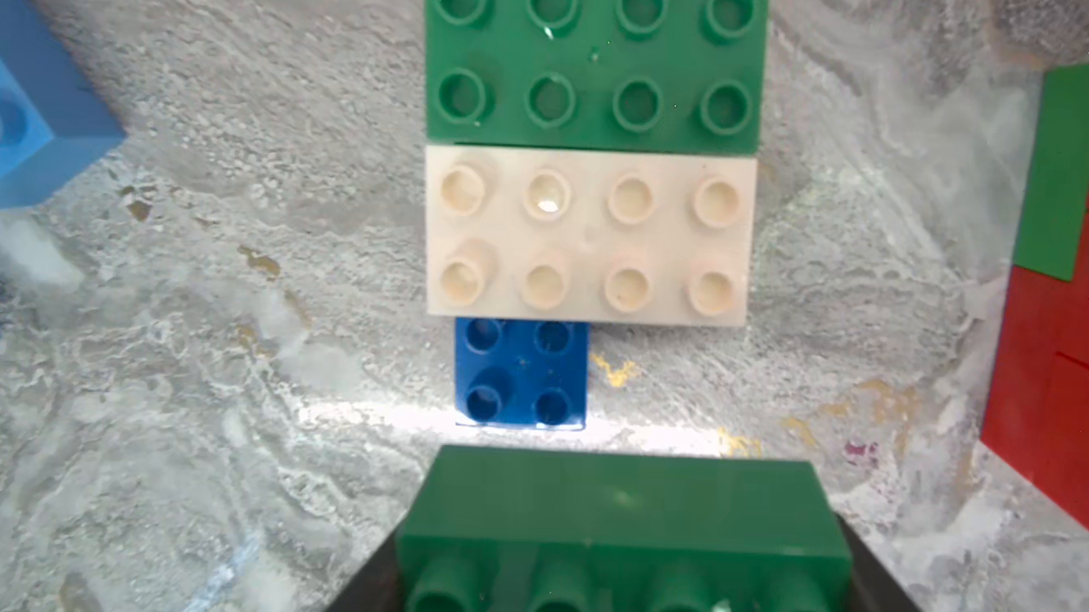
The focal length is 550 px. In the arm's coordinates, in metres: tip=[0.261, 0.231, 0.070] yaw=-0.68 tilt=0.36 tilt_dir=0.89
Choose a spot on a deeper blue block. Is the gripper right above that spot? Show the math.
Deeper blue block: at (522, 362)
Going straight down, the gripper lands at: (616, 546)
Gap right in the image ~ -0.022 m
Gap up in the image ~ 0.018 m
Image right, in the arm's axes = (cos(yaw), sin(yaw)) = (cos(-0.68), sin(-0.68)) = (0.778, -0.629)
Image up, in the arm's axes = (-sin(yaw), cos(yaw)) = (0.629, 0.778)
Move = gap right * image right + gap up * image up = -0.022 * (0.778, -0.629) + 0.018 * (0.629, 0.778) = (-0.006, 0.028) m
Target = tip + move = (0.261, 0.231) + (-0.006, 0.028) = (0.255, 0.259) m
Distance to move = sqrt((-0.006)**2 + 0.028**2) = 0.029 m
Lined up (within 0.02 m)? 0.029 >= 0.02, so no
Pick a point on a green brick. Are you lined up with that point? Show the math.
Green brick: at (582, 56)
Going straight down, the gripper lands at: (616, 546)
Gap right in the image ~ -0.007 m
Gap up in the image ~ 0.080 m
Image right, in the arm's axes = (cos(yaw), sin(yaw)) = (cos(-0.68), sin(-0.68)) = (0.778, -0.629)
Image up, in the arm's axes = (-sin(yaw), cos(yaw)) = (0.629, 0.778)
Move = gap right * image right + gap up * image up = -0.007 * (0.778, -0.629) + 0.080 * (0.629, 0.778) = (0.045, 0.067) m
Target = tip + move = (0.261, 0.231) + (0.045, 0.067) = (0.306, 0.298) m
Distance to move = sqrt(0.045**2 + 0.067**2) = 0.081 m
Lined up (within 0.02 m)? 0.081 >= 0.02, so no
